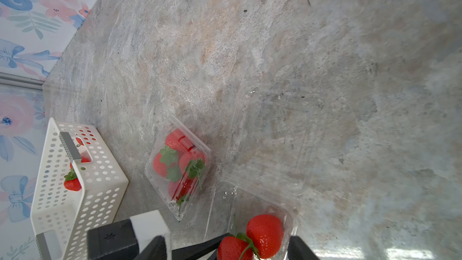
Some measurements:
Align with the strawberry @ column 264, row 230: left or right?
right
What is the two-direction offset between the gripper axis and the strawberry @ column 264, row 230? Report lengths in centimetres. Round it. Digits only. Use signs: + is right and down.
3, 7
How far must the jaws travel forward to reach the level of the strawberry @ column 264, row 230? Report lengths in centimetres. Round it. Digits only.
7
